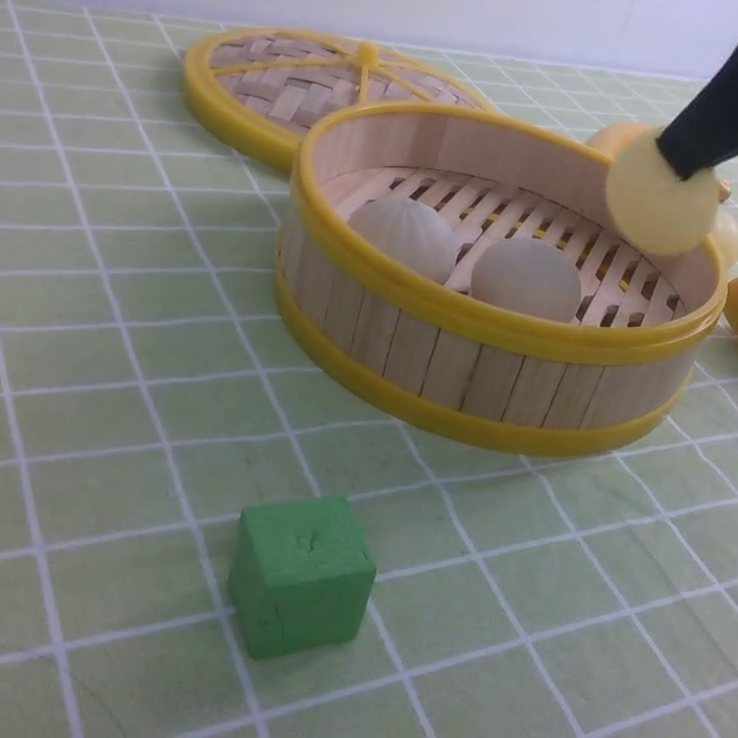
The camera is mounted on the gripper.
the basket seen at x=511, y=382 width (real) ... 8 inches
